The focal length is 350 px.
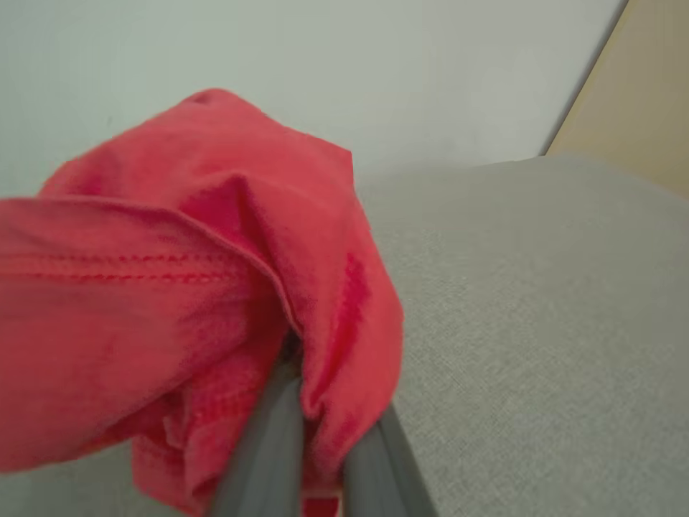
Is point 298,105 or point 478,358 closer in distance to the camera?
point 478,358

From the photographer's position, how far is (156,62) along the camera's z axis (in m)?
0.415

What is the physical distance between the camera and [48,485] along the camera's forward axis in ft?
0.407

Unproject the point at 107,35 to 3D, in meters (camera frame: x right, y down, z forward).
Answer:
(-0.257, -0.242, 0.373)

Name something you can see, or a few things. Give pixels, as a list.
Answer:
- clothing [158, 287]

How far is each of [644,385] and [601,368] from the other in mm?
26

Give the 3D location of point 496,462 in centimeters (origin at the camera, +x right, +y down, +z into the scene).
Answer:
(6.7, 9.0, 14.9)

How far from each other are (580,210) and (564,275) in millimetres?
149

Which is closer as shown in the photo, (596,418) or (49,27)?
(596,418)

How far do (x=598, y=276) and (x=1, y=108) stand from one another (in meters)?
0.599

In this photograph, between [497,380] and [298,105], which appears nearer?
[497,380]

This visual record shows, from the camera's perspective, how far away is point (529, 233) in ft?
1.062

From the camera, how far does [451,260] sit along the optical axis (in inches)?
10.66

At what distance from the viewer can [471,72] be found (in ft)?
2.344

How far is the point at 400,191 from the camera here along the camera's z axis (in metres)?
0.361

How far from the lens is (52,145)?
1.304ft

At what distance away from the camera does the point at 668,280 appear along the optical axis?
293 millimetres

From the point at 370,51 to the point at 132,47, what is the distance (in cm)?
33.9
